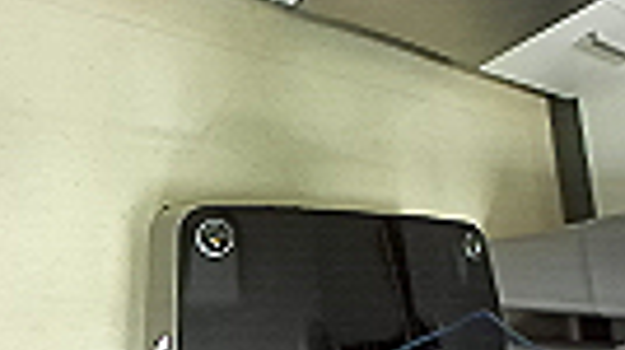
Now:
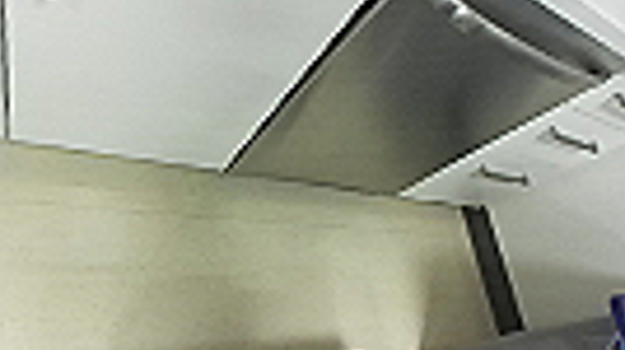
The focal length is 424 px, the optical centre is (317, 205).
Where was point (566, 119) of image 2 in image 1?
out of view
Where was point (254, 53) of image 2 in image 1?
out of view
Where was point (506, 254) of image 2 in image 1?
[591, 153]
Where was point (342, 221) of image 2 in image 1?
[414, 91]
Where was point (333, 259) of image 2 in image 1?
[400, 128]
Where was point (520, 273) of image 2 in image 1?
[604, 172]
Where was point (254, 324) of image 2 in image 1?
[312, 177]
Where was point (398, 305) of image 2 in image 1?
[463, 188]
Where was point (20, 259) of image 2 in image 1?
[84, 70]
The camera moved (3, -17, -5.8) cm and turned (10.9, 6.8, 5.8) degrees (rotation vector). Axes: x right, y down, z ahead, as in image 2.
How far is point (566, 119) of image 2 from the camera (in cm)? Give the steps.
Match in image 1: out of view, so can't triangulate
Depth by eye ≈ 110.0 cm
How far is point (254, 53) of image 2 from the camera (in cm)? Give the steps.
Match in image 1: out of view, so can't triangulate
Depth by eye ≈ 74.1 cm
